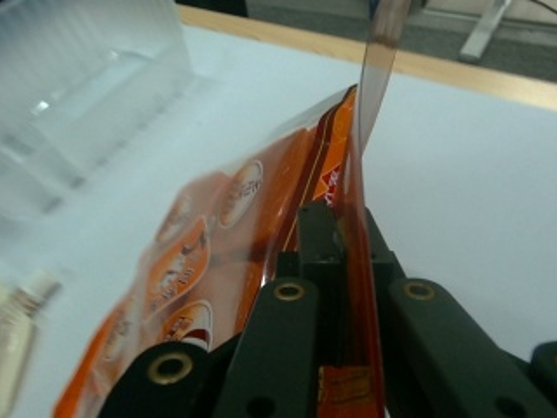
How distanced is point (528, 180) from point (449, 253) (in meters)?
0.085

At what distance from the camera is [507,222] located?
0.797 ft

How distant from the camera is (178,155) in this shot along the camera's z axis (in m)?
0.336

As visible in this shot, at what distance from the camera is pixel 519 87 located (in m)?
0.332

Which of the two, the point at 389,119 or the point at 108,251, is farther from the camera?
the point at 389,119

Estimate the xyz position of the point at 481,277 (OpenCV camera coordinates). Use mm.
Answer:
(125, 42, 226)

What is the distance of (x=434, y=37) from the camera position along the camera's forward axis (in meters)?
1.357

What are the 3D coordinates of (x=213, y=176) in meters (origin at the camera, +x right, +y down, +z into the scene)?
(-0.053, -0.026, 0.314)

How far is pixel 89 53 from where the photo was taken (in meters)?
0.426

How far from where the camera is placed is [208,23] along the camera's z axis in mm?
491

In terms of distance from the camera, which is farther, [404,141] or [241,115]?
[241,115]

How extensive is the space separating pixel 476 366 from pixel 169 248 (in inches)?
9.89

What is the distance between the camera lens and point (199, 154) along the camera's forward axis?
33.2 centimetres

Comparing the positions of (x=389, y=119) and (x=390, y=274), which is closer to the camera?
(x=390, y=274)

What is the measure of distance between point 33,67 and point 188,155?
0.661 feet

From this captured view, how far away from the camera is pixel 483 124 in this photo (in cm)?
29.4

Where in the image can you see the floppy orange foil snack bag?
(190, 262)
